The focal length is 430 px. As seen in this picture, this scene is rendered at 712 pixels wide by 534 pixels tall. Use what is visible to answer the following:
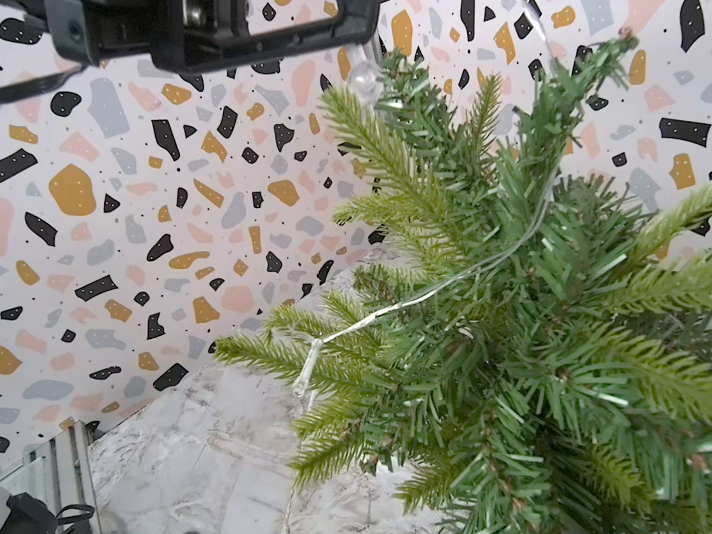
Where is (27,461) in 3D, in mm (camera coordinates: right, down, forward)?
(-513, 287, 683)

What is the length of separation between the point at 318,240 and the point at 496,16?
0.475 meters

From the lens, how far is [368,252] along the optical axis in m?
0.968

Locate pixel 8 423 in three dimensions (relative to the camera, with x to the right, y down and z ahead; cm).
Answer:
(-52.9, 22.6, 67.3)

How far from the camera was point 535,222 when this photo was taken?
17.1cm

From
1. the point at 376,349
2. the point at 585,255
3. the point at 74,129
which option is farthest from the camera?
the point at 74,129

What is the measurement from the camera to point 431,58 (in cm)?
74.1

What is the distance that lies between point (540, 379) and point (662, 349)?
0.042 m

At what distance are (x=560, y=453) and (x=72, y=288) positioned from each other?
28.49 inches

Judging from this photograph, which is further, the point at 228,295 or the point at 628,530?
the point at 228,295

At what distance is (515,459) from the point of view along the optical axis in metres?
0.155

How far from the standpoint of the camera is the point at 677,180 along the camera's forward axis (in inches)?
20.04

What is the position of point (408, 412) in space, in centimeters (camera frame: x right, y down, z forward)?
(2.4, 6.2, 18.9)

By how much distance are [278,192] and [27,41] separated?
37.9cm

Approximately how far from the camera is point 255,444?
0.566 m

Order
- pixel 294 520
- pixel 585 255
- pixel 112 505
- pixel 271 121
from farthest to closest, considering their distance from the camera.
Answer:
pixel 271 121 → pixel 112 505 → pixel 294 520 → pixel 585 255

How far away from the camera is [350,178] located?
0.898 metres

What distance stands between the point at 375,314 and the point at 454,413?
58mm

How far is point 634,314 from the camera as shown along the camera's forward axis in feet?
0.512

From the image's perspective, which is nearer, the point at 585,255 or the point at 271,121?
the point at 585,255

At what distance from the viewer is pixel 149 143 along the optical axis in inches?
27.31

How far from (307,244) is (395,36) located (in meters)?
0.384
